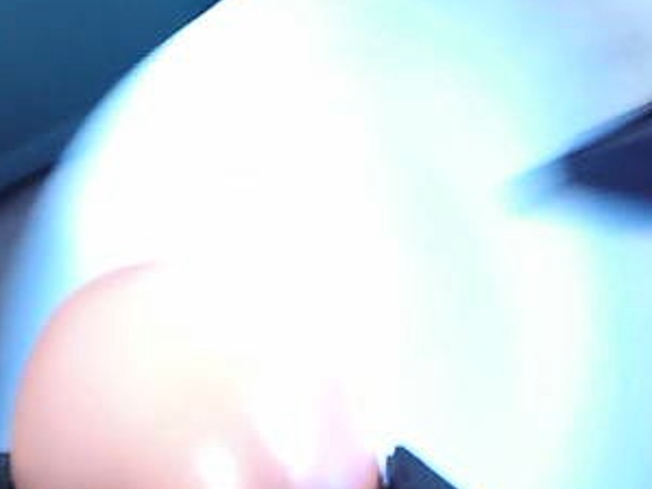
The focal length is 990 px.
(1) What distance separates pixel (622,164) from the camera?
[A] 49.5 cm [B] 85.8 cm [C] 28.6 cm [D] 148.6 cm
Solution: [C] 28.6 cm
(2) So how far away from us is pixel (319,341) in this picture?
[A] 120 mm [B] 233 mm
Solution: [A] 120 mm
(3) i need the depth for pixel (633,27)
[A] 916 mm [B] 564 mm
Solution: [B] 564 mm
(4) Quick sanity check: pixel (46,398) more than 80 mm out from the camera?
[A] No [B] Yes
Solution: [B] Yes
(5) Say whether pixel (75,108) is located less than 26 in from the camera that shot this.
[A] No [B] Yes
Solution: [B] Yes
